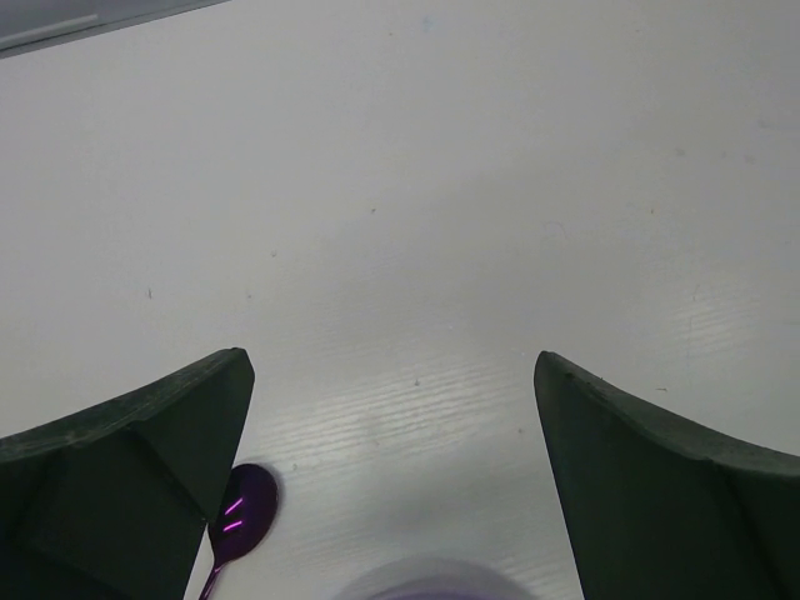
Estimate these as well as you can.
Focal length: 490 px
fingertip distance (the purple spoon at x=248, y=511) (mm): 182
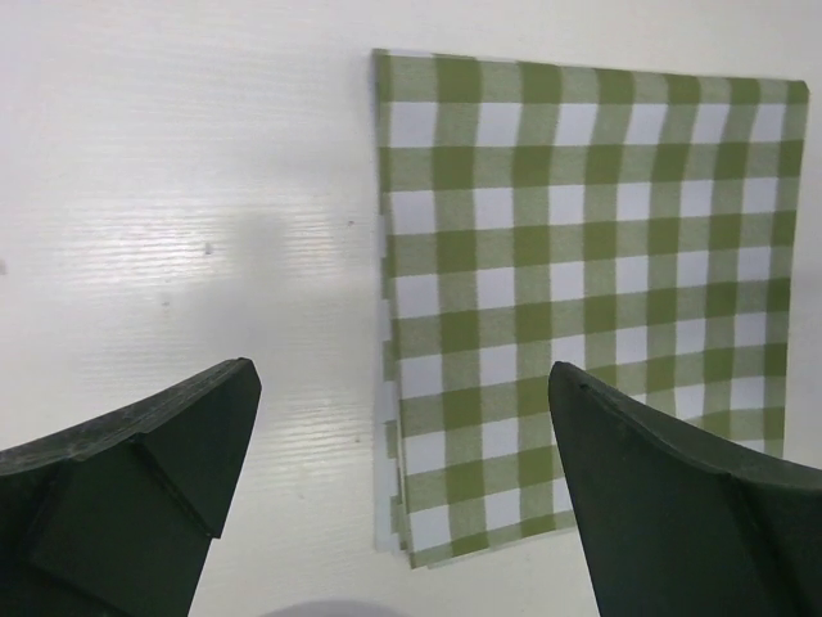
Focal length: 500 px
fingertip distance (the cloth at x=595, y=219) (mm): 218
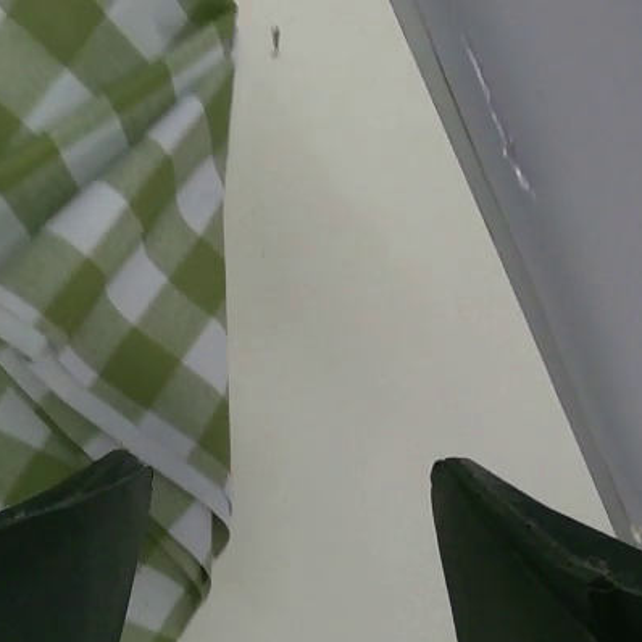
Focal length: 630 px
fingertip distance (the cloth at x=7, y=165) (mm): 147
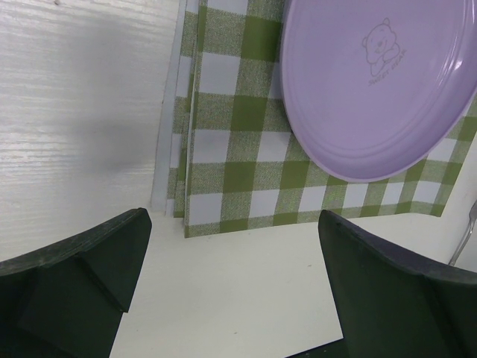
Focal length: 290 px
fingertip distance (the plate at x=378, y=74) (mm): 171
